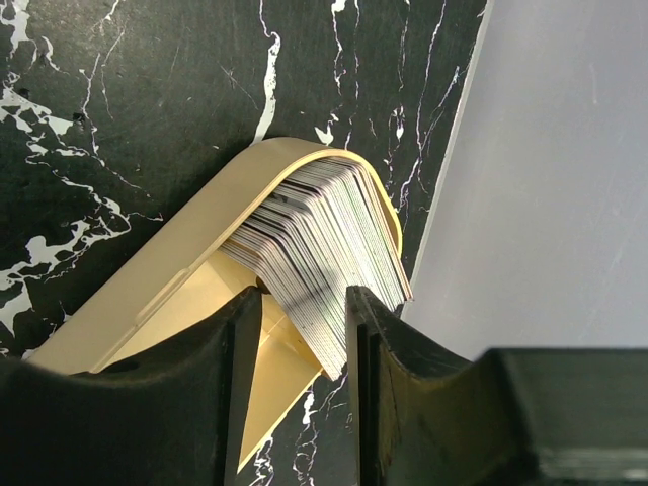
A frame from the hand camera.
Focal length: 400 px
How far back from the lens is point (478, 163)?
It's roughly 12.1 in from the lens.
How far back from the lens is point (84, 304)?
It's roughly 5.8 in from the lens.
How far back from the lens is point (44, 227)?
It's roughly 5.5 in from the lens.
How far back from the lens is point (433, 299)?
It's roughly 13.9 in from the lens.
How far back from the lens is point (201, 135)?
It's roughly 6.5 in from the lens.
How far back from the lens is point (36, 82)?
It's roughly 4.9 in from the lens.
